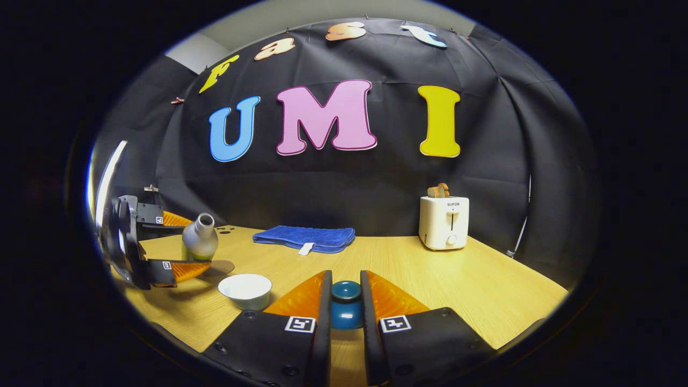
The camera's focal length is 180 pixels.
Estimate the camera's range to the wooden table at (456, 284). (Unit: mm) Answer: 234 mm.
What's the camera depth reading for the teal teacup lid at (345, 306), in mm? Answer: 95 mm.
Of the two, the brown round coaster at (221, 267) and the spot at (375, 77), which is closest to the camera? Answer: The brown round coaster at (221, 267).
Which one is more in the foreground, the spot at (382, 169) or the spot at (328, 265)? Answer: The spot at (328, 265).
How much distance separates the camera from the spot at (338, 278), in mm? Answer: 338 mm.
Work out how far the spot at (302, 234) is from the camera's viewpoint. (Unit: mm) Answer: 666 mm.
